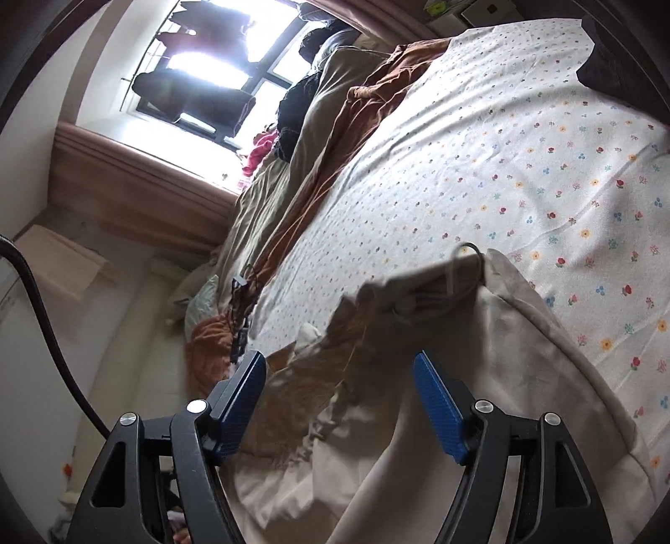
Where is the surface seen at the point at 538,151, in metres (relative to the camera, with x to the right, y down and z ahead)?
(0.185, -0.127, 0.159)

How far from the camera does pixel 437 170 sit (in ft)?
0.960

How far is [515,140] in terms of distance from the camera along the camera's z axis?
0.612ft

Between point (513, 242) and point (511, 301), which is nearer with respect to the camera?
point (511, 301)

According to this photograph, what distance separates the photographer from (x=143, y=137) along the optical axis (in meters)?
1.255

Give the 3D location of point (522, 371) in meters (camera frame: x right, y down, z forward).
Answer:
(0.115, 0.052, 0.124)

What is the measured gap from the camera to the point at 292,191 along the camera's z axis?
81.2cm

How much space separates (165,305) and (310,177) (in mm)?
1183

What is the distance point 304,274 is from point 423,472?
464 millimetres

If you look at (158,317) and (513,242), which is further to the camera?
(158,317)

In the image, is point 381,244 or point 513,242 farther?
point 381,244

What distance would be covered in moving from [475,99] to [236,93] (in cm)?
183.5

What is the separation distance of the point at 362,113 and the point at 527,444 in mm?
765

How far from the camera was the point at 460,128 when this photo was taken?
0.891 ft

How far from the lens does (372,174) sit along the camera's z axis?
0.460 m

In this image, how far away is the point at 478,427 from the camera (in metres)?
0.065

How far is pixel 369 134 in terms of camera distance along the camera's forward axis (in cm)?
55.7
